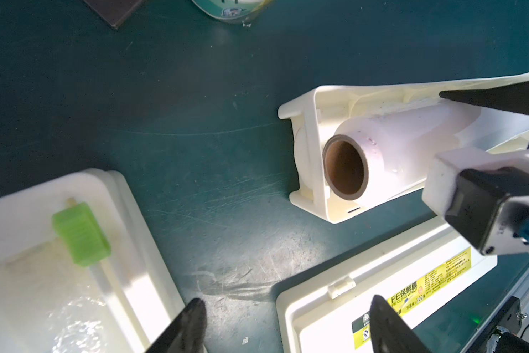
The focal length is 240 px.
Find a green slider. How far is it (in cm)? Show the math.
Location: (80, 236)
Edge pixels: (66, 208), (96, 263)
Apparent span = √((96 - 66)² + (263 - 208)²) = 63 px
Physical span ≈ 2.3 cm
Distance from the camera = focal length × physical span / apparent span = 240 × 2.3 / 63 = 8.8 cm
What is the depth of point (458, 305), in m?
0.366
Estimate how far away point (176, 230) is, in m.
0.182
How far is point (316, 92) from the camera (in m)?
0.166
